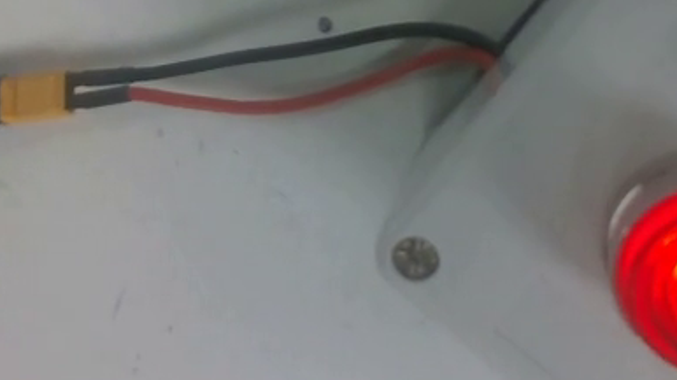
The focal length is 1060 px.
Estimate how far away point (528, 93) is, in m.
0.155
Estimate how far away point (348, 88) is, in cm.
22.9
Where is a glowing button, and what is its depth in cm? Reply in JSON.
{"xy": [669, 270], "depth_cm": 14.1}
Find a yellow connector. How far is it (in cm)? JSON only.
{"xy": [34, 102], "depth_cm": 23.8}
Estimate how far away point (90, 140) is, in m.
0.244
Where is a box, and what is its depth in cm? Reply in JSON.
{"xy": [527, 158], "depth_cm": 15.7}
